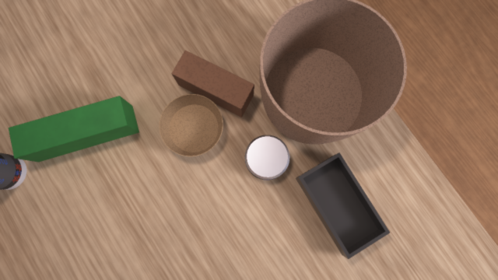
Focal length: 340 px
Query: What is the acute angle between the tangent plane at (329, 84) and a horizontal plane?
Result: 0°
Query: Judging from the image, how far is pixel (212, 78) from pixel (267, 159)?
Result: 18 centimeters
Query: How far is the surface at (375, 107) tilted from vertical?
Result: 4°
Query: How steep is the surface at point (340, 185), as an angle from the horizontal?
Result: 0°
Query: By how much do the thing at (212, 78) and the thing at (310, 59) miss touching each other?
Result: 1 centimeter
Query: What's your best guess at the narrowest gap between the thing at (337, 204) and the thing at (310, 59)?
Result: 2 centimeters
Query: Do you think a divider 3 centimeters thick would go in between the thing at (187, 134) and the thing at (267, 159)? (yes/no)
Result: yes
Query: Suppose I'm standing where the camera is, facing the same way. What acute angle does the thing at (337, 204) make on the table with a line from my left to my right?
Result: 60°
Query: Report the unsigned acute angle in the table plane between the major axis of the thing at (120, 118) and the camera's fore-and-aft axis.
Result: 71°
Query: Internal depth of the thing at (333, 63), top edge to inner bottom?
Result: 16 centimeters
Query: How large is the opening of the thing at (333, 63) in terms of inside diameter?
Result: 22 centimeters
